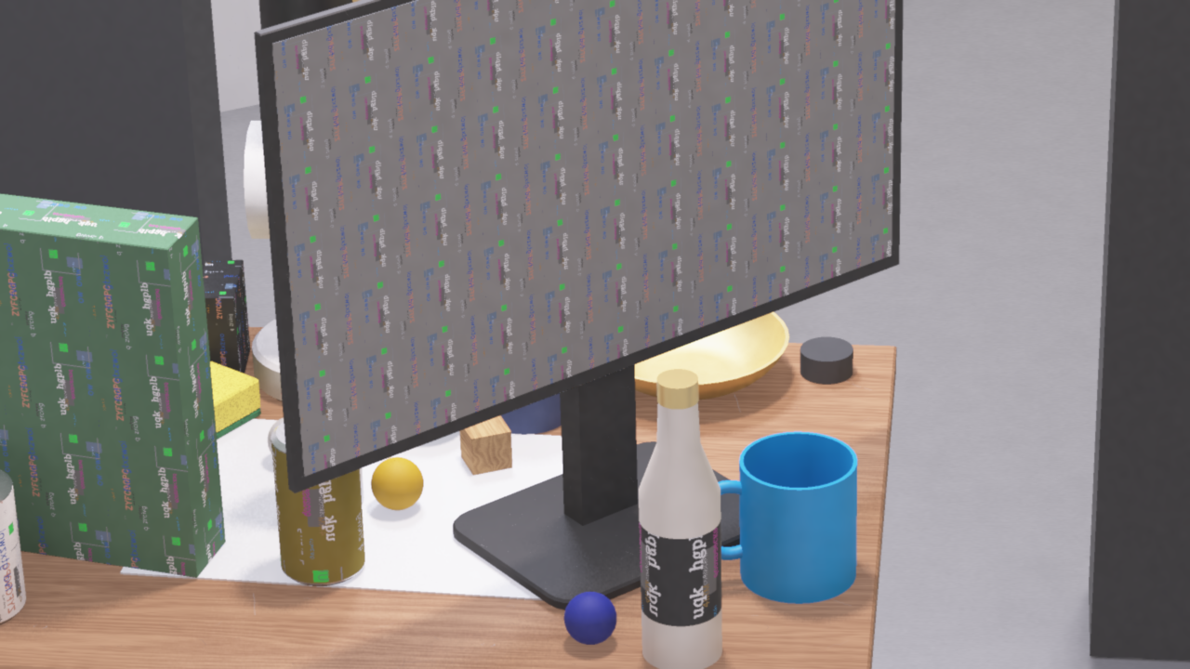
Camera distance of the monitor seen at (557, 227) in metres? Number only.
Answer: 2.65
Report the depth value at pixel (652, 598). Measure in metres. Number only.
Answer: 2.61
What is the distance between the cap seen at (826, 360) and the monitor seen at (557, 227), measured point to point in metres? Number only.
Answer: 0.43
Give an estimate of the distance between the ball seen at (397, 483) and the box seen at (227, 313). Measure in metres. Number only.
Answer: 0.28
